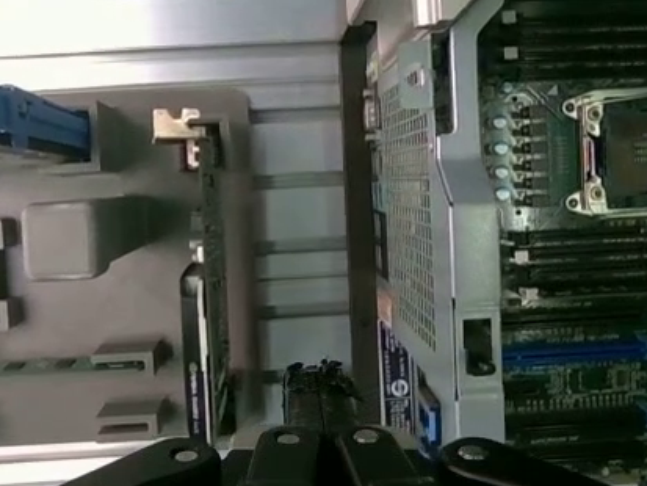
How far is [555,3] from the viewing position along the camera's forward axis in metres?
0.354

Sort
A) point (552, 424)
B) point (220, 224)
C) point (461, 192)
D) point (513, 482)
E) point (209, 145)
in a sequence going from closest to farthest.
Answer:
point (513, 482)
point (461, 192)
point (209, 145)
point (220, 224)
point (552, 424)

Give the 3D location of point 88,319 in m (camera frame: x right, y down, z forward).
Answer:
(-0.141, 0.046, 0.366)

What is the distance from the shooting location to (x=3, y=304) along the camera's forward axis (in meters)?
0.349

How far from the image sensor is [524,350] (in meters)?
0.375

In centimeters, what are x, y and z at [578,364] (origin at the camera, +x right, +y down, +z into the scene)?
(15.2, 7.2, 37.9)

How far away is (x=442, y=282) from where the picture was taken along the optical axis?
22.7 cm

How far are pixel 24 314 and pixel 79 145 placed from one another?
119 millimetres

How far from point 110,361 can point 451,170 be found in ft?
0.744

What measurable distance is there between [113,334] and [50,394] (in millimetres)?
52

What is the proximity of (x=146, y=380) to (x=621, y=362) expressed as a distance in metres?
0.284

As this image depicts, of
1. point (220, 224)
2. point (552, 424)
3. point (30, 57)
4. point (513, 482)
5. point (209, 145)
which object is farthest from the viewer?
point (552, 424)

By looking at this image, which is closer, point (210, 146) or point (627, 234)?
point (210, 146)

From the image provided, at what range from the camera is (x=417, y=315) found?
27.1cm

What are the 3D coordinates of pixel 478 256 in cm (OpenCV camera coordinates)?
(5.2, 0.4, 21.3)

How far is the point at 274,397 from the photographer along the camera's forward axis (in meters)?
0.386

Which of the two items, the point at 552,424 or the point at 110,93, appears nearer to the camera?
the point at 110,93

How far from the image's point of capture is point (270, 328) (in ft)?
1.254

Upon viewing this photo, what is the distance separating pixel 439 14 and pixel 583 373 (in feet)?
0.849

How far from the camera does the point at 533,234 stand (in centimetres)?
36.6

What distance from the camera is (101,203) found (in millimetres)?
237

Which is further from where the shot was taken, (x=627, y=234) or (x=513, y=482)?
(x=627, y=234)

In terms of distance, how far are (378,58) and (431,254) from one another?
12.9cm
